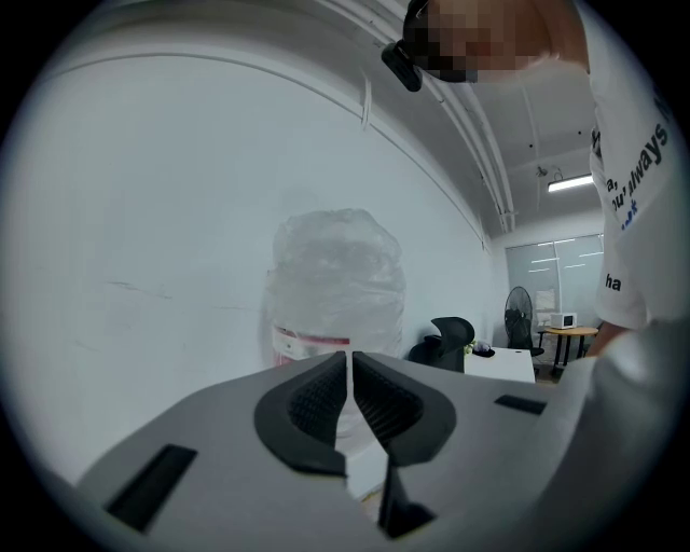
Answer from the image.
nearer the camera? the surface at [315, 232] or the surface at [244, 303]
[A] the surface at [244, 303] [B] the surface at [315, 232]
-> [B] the surface at [315, 232]
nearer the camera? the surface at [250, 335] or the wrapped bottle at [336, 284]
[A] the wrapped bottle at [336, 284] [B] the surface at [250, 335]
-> [A] the wrapped bottle at [336, 284]
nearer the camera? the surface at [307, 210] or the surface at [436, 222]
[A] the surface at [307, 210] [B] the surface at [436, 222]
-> [A] the surface at [307, 210]
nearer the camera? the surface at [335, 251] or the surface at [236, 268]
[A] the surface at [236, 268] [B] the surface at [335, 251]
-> [B] the surface at [335, 251]
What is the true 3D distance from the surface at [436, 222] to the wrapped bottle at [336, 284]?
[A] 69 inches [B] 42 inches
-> [B] 42 inches
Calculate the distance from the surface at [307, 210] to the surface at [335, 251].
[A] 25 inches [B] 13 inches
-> [B] 13 inches
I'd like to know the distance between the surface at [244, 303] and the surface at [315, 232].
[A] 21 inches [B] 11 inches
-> [B] 11 inches
